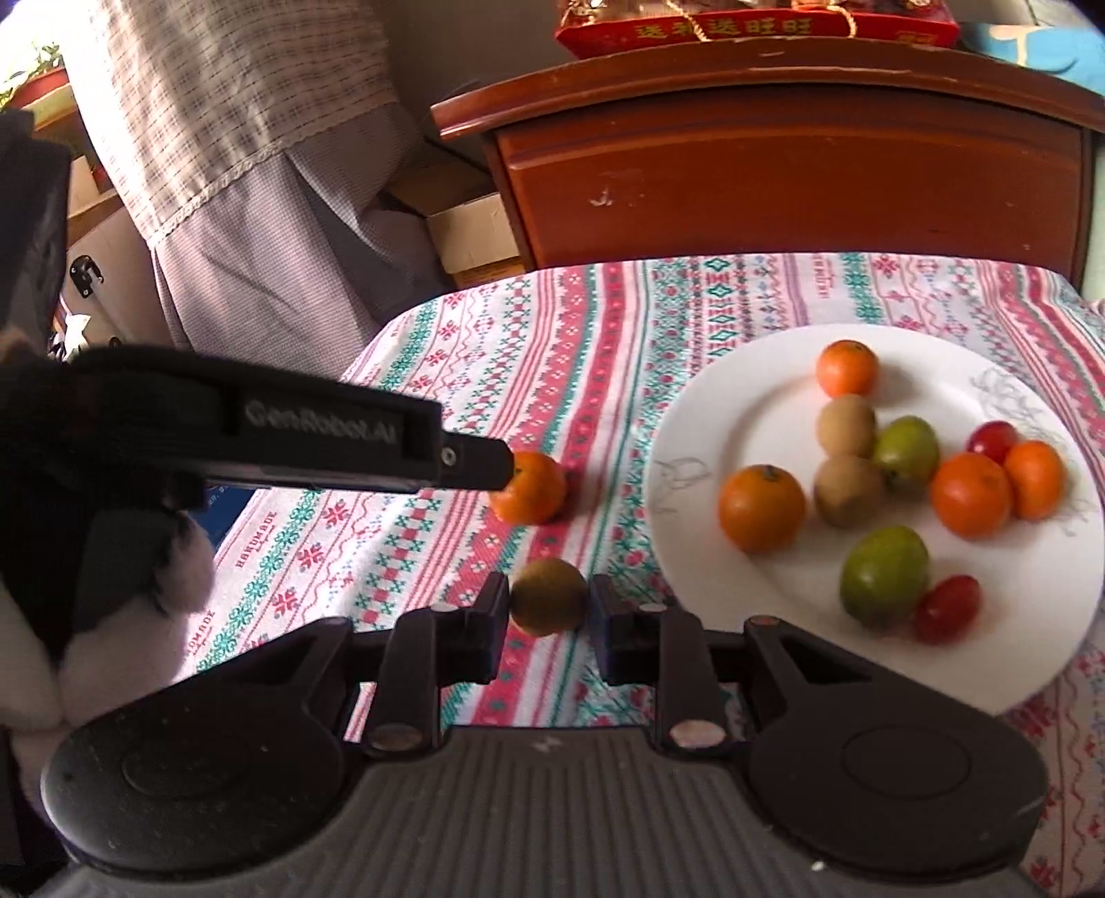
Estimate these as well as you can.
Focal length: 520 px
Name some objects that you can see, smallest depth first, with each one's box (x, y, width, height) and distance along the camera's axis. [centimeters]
red cherry tomato: [914, 575, 68, 69]; 11.7 cm
green fruit: [840, 526, 90, 102]; 12.4 cm
green fruit: [872, 416, 68, 77]; 15.5 cm
brown wooden cabinet: [434, 38, 671, 246]; 25.0 cm
blue cloth: [192, 486, 63, 62]; 44.1 cm
gray plaid cloth: [153, 104, 297, 273]; 45.7 cm
cardboard box: [427, 193, 92, 87]; 48.7 cm
cardboard box: [385, 144, 109, 74]; 57.0 cm

